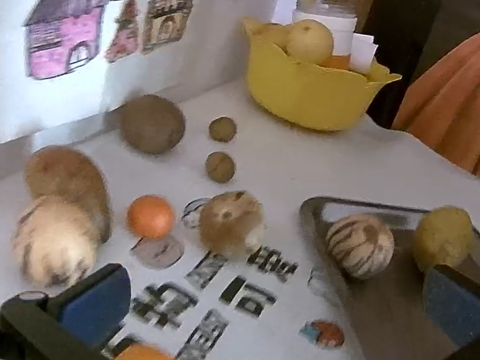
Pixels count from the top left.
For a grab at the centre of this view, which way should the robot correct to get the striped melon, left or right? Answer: Right
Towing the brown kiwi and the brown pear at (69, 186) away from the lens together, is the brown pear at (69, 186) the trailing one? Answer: Yes
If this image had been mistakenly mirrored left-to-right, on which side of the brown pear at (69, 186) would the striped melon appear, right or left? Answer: Left
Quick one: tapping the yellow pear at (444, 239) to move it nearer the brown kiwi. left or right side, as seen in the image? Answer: Right
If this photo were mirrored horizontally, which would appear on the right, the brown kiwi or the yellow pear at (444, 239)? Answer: The brown kiwi
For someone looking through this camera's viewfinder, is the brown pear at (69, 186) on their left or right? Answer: Left
